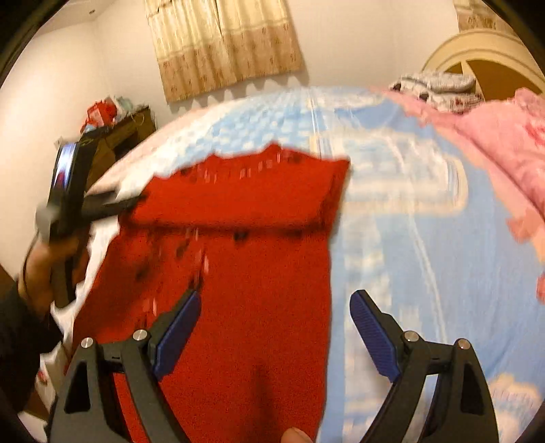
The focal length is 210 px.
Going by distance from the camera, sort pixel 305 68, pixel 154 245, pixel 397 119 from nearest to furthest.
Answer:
pixel 154 245
pixel 397 119
pixel 305 68

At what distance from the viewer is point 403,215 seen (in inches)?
9.03

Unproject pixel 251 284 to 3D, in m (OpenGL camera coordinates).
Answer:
(-0.022, -0.048, -0.199)

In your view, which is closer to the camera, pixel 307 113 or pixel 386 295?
pixel 386 295

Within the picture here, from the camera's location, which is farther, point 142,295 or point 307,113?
point 307,113

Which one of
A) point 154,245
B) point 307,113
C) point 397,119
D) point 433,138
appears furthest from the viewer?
point 307,113

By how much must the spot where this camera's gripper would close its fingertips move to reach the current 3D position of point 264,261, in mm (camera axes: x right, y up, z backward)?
(-11, 9, -84)

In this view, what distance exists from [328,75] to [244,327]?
85.94 inches

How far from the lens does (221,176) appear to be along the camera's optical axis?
1.216ft

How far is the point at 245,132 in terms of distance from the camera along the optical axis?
0.55m

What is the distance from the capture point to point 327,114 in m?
0.55

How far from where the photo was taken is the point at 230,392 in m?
0.13

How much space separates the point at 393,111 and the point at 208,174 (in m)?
0.63

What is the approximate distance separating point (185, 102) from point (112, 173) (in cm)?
181.3

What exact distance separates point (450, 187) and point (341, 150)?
21.8 cm

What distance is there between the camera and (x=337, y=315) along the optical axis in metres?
0.17

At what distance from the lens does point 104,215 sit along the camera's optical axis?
18.4 cm

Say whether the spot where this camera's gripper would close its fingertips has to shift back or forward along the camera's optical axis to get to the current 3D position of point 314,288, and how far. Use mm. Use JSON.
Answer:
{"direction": "forward", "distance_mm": 53}

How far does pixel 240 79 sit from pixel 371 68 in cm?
128.5

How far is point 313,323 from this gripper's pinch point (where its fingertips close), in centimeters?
5.8

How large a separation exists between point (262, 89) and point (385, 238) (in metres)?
2.14

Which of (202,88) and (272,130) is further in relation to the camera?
(202,88)

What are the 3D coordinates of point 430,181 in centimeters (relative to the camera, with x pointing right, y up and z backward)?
(25.5, 8.8, -26.4)

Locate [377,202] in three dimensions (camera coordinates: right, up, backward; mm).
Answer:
(139, 43, -256)

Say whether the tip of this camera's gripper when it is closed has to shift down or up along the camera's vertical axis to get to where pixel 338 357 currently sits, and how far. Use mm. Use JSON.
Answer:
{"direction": "down", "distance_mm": 62}

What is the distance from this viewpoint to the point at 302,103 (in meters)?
0.73

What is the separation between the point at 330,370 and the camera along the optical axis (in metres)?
0.14
